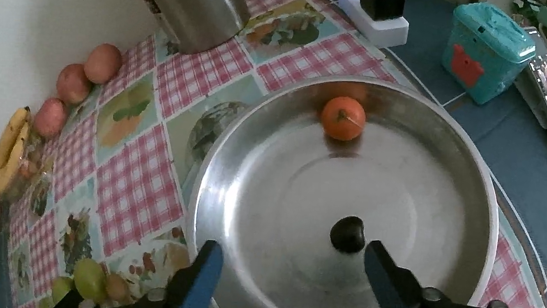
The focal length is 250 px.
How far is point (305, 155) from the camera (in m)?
0.22
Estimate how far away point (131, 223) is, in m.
0.23
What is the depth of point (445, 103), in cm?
21.6
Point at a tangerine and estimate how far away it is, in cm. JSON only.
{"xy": [343, 118], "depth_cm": 19.2}
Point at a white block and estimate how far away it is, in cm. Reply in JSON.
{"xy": [390, 32], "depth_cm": 23.5}
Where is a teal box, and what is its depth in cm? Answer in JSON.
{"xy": [486, 51], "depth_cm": 15.4}
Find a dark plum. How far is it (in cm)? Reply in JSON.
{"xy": [347, 233], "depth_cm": 17.1}
